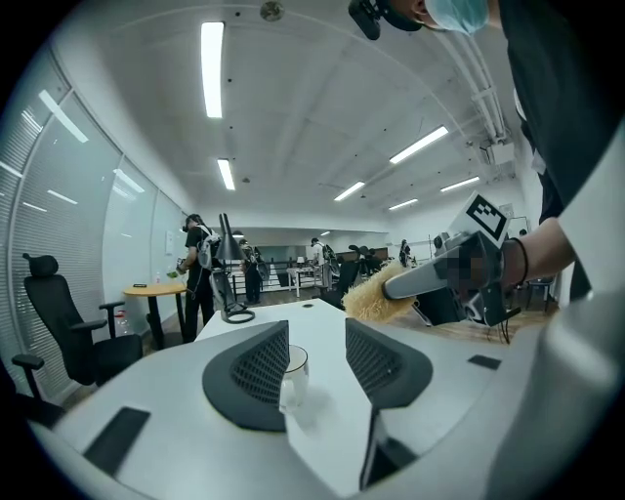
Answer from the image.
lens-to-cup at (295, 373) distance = 0.19 m
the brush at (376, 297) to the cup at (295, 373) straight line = 0.17 m
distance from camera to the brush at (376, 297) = 0.16 m
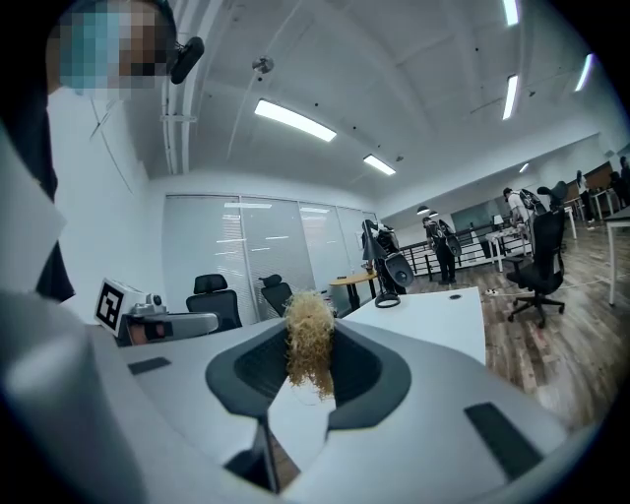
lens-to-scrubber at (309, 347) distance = 0.09 m
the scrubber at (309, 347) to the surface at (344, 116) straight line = 3.62 m
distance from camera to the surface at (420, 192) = 3.64 m
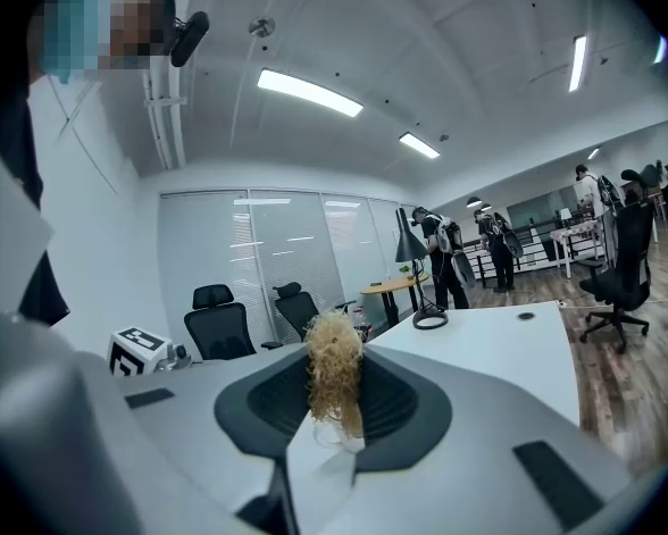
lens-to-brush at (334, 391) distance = 0.09 m
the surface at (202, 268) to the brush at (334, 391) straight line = 2.20 m
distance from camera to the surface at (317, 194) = 2.64 m
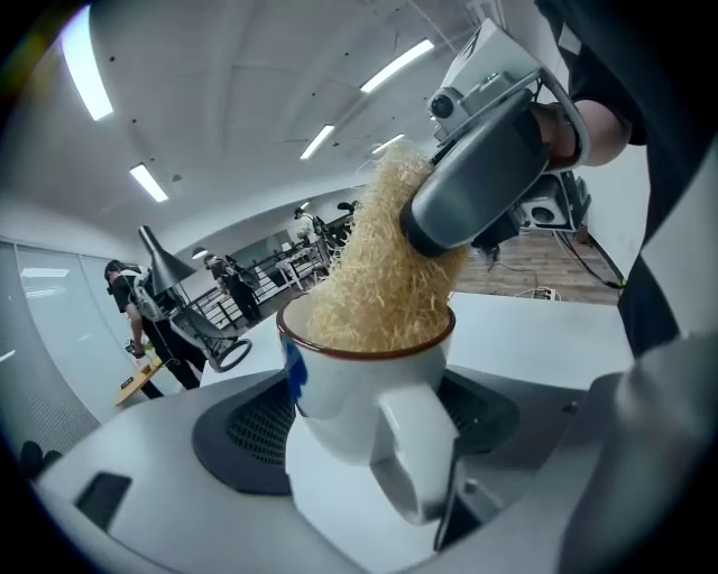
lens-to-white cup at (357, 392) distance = 0.05 m
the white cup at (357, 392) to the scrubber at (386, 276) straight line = 0.04 m
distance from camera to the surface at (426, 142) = 4.23 m
